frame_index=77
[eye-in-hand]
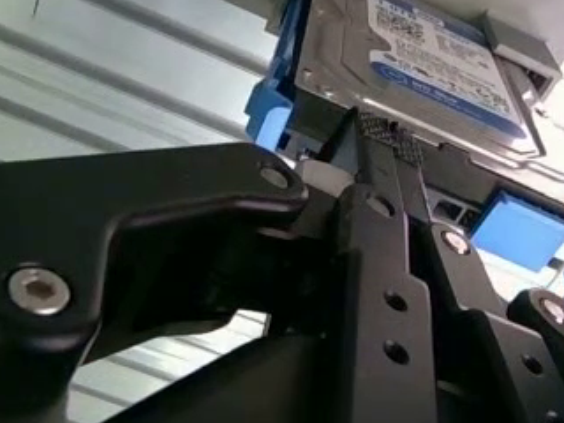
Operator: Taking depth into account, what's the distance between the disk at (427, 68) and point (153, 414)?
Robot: 198 mm
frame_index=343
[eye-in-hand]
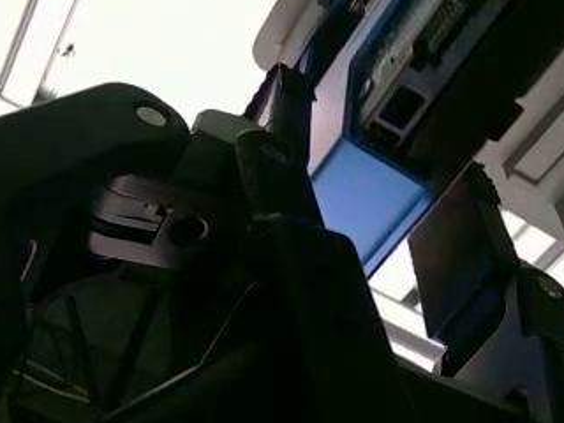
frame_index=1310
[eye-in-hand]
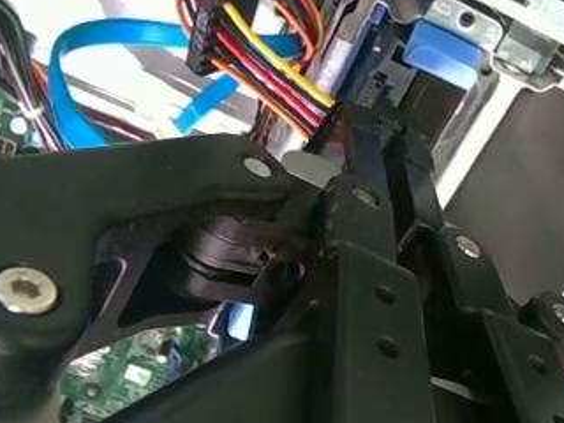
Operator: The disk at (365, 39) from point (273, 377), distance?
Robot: 108 mm
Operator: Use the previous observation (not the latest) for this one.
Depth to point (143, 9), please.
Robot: 288 mm
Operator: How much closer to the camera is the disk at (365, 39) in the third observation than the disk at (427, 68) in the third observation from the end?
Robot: 78 mm
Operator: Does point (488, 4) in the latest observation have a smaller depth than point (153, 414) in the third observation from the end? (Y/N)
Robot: N
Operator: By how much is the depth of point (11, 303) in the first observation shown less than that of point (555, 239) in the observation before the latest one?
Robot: 246 mm
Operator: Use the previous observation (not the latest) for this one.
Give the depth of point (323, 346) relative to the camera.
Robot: 75 mm
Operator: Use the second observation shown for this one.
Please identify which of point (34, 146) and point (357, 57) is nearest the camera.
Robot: point (34, 146)
